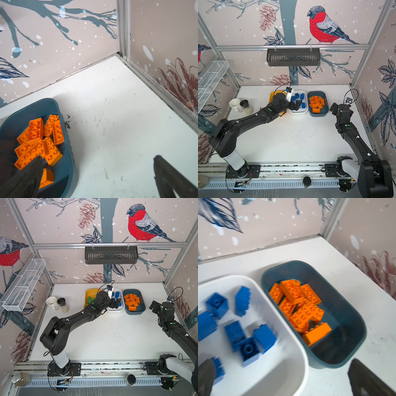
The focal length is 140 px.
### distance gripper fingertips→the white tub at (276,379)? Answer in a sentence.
The white tub at (276,379) is located 0.20m from the end effector's fingertips.

